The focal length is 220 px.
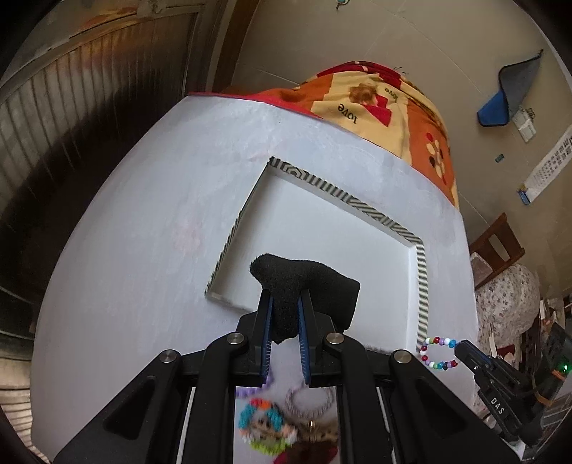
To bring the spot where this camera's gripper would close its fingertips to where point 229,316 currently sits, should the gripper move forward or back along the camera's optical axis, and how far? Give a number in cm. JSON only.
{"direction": "forward", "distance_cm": 10.0}

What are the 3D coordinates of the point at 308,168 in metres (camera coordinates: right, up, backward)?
(0.037, 0.120, -0.357)

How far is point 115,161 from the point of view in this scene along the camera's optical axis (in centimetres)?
34.2

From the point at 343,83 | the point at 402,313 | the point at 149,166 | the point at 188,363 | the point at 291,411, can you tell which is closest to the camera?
the point at 188,363

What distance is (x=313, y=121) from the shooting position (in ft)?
1.226

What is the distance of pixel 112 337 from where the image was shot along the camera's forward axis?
0.165m

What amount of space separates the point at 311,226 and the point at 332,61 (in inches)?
21.94

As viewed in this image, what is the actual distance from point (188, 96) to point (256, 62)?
365 millimetres

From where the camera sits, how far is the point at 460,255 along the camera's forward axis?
46.0 cm

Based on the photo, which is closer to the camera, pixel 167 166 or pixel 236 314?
pixel 236 314

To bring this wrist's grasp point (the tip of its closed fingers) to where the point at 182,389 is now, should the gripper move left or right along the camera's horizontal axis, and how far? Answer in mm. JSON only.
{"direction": "left", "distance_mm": 36}

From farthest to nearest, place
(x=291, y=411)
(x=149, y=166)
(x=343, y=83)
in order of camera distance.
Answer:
(x=343, y=83) → (x=149, y=166) → (x=291, y=411)

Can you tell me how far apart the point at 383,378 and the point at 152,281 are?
0.787 ft

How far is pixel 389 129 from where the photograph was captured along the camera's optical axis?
42.1 centimetres

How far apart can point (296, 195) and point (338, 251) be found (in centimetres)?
11.0

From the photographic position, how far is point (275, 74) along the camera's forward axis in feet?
1.879

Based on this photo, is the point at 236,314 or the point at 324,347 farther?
the point at 236,314

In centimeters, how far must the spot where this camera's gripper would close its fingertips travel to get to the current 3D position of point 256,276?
2.2

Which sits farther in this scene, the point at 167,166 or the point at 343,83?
the point at 343,83

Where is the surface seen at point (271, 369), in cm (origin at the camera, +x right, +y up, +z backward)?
(-1.6, -14.7, -21.8)

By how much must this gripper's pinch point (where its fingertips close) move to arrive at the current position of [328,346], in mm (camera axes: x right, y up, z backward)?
(16, -4, 59)

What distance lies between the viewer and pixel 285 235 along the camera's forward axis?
0.998 feet

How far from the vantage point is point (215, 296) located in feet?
0.665

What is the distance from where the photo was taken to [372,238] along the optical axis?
0.367 metres

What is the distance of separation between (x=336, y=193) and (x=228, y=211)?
0.174m

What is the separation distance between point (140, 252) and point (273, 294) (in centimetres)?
19.2

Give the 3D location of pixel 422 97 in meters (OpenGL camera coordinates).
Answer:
(0.416, 0.434, -0.471)
